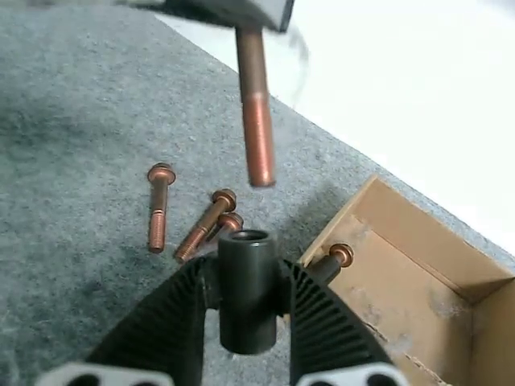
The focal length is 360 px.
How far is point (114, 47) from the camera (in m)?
0.433
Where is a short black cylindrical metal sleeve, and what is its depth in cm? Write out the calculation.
Pixel: (247, 257)
Opposite edges: (248, 230), (250, 354)
Apparent span = √((250 - 248)² + (354 - 230)²) = 124 px
True span ≈ 3.9 cm
Distance = focal length · true span / apparent span = 360 · 3.9 / 124 = 11.3 cm
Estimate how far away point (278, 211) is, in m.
0.327
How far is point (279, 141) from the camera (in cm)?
42.7
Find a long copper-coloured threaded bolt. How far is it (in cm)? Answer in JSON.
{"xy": [162, 176], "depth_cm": 27.8}
